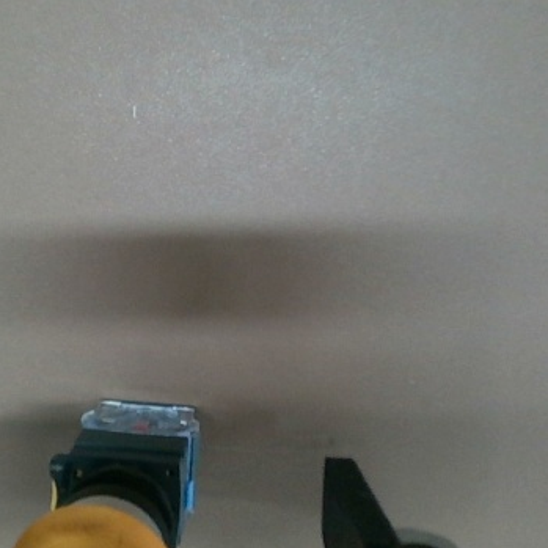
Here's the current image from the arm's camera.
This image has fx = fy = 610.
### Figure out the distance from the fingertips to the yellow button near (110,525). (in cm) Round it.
About 3 centimetres

